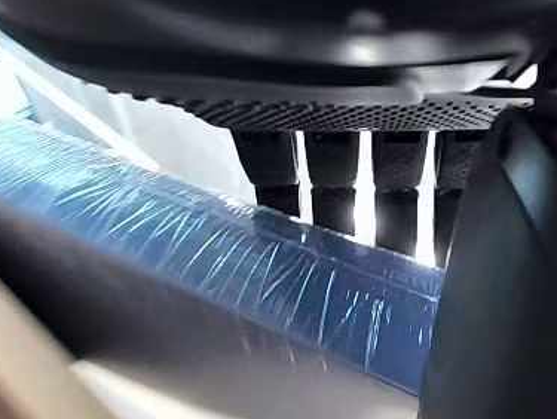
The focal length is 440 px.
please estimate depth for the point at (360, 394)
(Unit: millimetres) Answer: 98 mm from the camera.
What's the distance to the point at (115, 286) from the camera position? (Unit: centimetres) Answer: 13.8 cm or so.
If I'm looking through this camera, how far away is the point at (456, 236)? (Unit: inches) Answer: Estimated at 2.3 in.
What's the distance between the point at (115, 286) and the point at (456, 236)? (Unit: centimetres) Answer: Estimated: 10.7 cm.
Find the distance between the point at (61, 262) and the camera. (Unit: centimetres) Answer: The camera is 15.2 cm from the point at (61, 262).
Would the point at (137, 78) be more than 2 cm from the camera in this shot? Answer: yes
